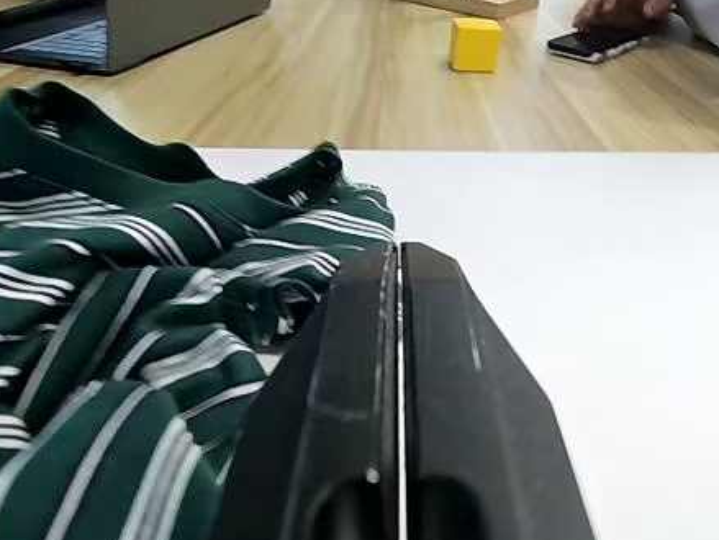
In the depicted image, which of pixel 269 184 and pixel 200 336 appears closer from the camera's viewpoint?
pixel 200 336

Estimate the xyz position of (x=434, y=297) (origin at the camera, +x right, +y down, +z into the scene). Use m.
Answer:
(0.011, 0.004, 0.073)

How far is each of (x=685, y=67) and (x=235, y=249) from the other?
55.3 cm

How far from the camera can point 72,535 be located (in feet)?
0.42

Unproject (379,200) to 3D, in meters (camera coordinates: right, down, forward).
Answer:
(0.010, -0.035, 0.247)

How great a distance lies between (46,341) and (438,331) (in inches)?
5.70

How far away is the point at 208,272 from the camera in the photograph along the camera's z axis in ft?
0.60

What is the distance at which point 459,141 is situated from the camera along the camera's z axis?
370 mm

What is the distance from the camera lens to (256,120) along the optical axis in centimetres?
39.2

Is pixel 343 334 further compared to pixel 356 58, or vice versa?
pixel 356 58

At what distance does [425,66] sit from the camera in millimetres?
507

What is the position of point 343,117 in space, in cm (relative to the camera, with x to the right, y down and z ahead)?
(-1.3, -12.4, 39.8)

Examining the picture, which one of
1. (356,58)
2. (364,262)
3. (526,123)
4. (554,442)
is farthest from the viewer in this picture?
(356,58)

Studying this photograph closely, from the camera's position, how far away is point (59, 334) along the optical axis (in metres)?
0.16

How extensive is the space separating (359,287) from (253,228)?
5.67 inches

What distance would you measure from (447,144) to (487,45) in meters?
0.19

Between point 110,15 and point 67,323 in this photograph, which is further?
point 110,15

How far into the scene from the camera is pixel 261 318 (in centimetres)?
18.2

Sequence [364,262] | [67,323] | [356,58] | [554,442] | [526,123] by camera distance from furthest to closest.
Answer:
[356,58], [526,123], [67,323], [364,262], [554,442]

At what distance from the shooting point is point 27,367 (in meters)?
0.16

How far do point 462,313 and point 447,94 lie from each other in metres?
0.41

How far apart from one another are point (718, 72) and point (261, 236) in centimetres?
54.7

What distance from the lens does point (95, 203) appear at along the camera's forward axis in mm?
199
